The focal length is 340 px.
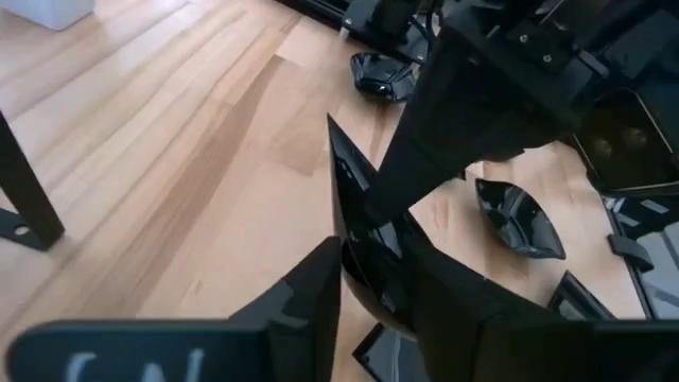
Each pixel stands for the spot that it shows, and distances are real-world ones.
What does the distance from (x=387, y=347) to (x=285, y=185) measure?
0.487ft

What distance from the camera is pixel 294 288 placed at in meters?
0.070

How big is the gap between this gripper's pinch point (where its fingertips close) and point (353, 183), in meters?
0.036

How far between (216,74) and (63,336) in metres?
0.345

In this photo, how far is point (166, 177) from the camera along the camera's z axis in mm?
255

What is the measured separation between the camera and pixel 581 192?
1.512ft

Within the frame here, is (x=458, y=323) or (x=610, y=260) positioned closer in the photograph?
(x=458, y=323)

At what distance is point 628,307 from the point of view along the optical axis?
35.8 cm

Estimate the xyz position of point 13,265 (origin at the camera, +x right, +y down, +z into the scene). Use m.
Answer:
(-0.184, 0.040, 0.190)

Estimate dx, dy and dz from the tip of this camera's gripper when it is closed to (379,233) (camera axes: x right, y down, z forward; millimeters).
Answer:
(4, -4, 24)

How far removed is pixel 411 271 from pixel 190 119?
26.4 centimetres

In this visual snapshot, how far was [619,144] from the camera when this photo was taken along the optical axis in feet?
0.487

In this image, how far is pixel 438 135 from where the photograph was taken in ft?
0.429

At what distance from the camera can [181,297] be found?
0.695 ft

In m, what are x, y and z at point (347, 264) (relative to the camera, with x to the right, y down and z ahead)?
(0.002, 0.026, 0.127)

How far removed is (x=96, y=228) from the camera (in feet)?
0.711

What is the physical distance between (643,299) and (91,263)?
515 millimetres

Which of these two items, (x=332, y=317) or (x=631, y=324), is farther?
(x=332, y=317)

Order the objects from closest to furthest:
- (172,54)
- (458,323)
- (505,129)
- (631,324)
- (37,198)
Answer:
(631,324), (458,323), (505,129), (37,198), (172,54)

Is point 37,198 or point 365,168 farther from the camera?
point 37,198

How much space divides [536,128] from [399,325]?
0.084 metres

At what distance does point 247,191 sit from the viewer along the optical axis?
0.897 ft

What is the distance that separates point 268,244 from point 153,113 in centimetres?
15.0

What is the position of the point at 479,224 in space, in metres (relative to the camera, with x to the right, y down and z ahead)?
(0.139, 0.031, 0.349)

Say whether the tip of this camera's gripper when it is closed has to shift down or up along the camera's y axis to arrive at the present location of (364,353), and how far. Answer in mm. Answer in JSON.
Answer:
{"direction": "down", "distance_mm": 85}

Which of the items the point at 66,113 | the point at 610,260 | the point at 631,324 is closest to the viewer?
the point at 631,324

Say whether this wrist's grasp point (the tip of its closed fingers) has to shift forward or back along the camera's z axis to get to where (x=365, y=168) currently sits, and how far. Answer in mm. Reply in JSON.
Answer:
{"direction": "forward", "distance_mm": 33}
